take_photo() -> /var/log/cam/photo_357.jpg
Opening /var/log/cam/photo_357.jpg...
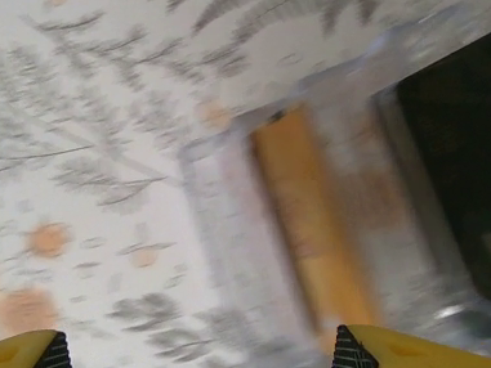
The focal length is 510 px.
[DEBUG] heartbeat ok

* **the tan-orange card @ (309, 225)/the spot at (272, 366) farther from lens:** spot at (272, 366)
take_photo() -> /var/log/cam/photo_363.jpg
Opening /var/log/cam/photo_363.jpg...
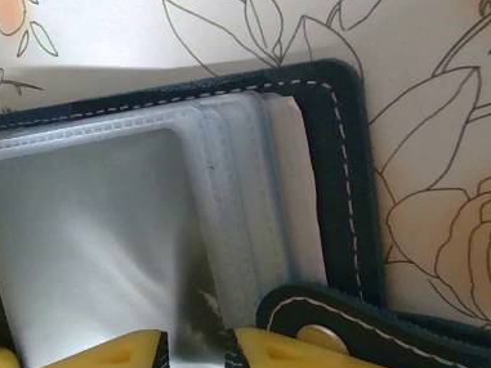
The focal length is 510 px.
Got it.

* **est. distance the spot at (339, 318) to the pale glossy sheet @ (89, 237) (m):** 0.050
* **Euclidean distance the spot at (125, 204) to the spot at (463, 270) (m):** 0.057
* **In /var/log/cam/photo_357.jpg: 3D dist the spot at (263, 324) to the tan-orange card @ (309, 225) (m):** 0.075
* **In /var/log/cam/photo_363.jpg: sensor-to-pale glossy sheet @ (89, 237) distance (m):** 0.098
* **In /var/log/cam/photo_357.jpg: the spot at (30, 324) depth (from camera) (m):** 0.236
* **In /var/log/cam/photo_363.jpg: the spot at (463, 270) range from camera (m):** 0.077
